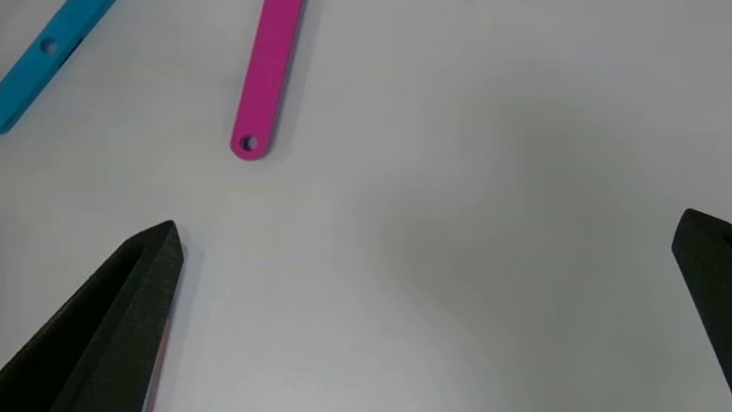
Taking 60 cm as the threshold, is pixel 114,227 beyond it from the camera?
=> No
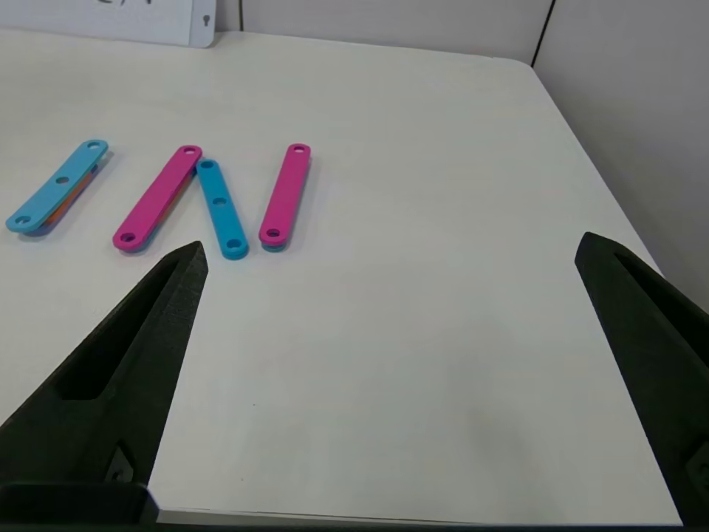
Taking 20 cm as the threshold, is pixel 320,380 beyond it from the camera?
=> Yes
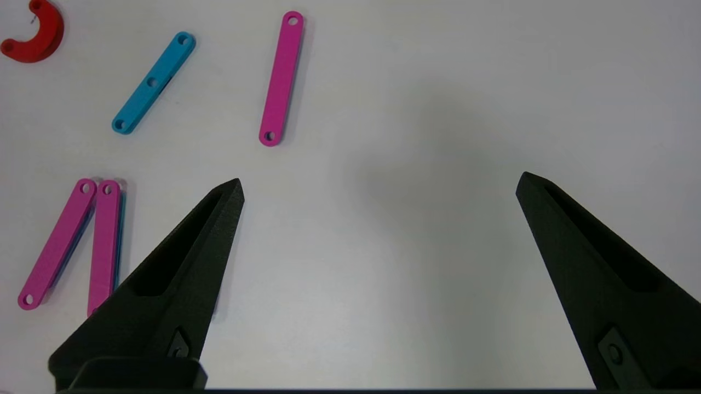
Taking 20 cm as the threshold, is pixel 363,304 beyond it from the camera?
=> Yes
